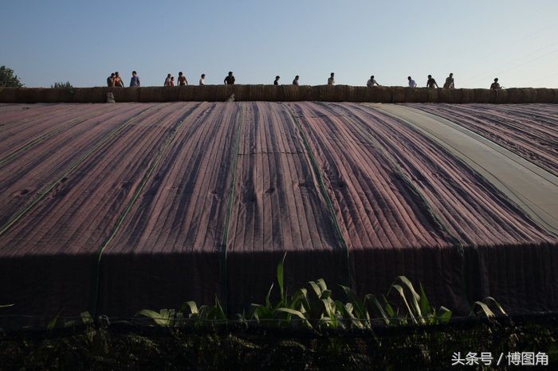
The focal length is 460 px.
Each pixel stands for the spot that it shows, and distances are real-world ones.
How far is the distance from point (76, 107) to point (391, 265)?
8.48m

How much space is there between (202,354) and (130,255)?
1.72 meters

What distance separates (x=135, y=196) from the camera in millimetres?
5504

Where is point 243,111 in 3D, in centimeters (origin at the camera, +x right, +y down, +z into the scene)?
(-72, -150, 941)

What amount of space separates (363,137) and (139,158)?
11.5 ft

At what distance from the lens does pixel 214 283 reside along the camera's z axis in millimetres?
4449

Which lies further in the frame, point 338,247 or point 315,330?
point 338,247

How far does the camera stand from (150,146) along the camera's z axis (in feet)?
23.0

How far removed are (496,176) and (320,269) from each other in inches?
124

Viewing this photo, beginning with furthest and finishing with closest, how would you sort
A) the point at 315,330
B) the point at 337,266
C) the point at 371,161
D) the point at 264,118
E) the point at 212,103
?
the point at 212,103
the point at 264,118
the point at 371,161
the point at 337,266
the point at 315,330

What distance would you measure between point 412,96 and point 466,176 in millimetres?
6412

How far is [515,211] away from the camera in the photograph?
17.6ft

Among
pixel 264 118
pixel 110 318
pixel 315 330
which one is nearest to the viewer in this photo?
pixel 315 330

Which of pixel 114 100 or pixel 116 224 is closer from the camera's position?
pixel 116 224

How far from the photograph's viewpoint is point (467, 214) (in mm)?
5246

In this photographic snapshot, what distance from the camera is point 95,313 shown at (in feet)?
14.6

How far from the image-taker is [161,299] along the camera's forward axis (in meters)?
4.43

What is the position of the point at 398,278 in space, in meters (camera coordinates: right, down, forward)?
(1.16, 0.90, 4.48)

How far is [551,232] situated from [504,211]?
0.55 m

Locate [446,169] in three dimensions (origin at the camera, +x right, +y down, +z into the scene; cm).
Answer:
(230, -22, 635)

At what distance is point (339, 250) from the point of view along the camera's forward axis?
4516 millimetres

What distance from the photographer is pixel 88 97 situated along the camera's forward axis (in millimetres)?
12102

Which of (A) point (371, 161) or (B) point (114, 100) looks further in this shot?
(B) point (114, 100)
